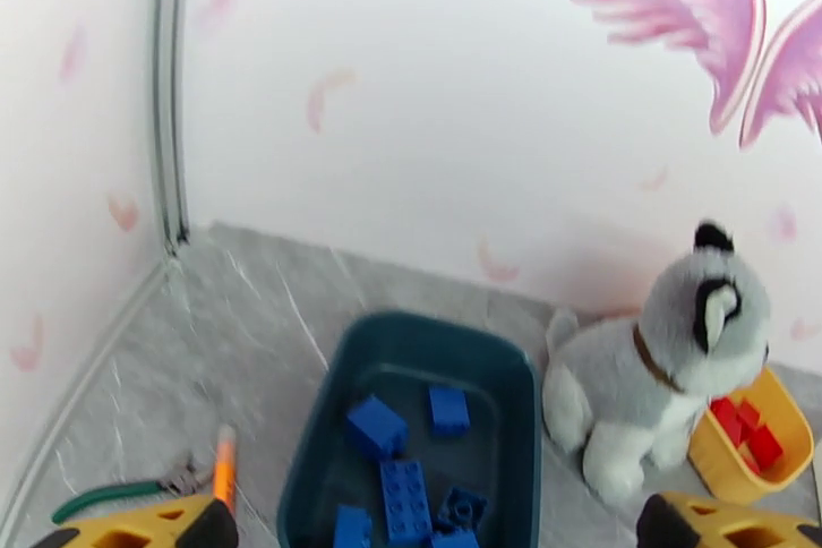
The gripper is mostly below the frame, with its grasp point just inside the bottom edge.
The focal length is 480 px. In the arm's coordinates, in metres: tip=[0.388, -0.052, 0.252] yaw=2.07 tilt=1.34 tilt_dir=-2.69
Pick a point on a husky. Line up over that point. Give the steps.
Husky: at (664, 374)
Where the gripper would land: below the picture
Error right in the picture ≈ 0.202 m
Error up in the picture ≈ 0.172 m
Picture right, in the arm's axes = (cos(yaw), sin(yaw)) = (cos(2.07), sin(2.07)) = (-0.479, 0.878)
Picture up, in the arm's axes = (-sin(yaw), cos(yaw)) = (-0.878, -0.479)
Move = error right × picture right + error up × picture up = 0.202 × (-0.479, 0.878) + 0.172 × (-0.878, -0.479) = (-0.248, 0.095) m
Goal = tip + move = (0.388, -0.052) + (-0.248, 0.095) = (0.140, 0.043) m
Distance to move = √((-0.248)² + 0.095²) = 0.266 m
Lined up already (within 0.02 m)? 0.266 ≥ 0.02, so no
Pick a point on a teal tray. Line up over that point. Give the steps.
Teal tray: at (516, 391)
Where the gripper would land: below the picture
Error right in the picture ≈ 0.115 m
Error up in the picture ≈ 0.211 m
Picture right, in the arm's axes = (cos(yaw), sin(yaw)) = (cos(2.07), sin(2.07)) = (-0.479, 0.878)
Picture up, in the arm's axes = (-sin(yaw), cos(yaw)) = (-0.878, -0.479)
Move = error right × picture right + error up × picture up = 0.115 × (-0.479, 0.878) + 0.211 × (-0.878, -0.479) = (-0.240, 0.000) m
Goal = tip + move = (0.388, -0.052) + (-0.240, 0.000) = (0.148, -0.052) m
Distance to move = √((-0.240)² + 0.000²) = 0.240 m
Lined up already (within 0.02 m)? 0.240 ≥ 0.02, so no
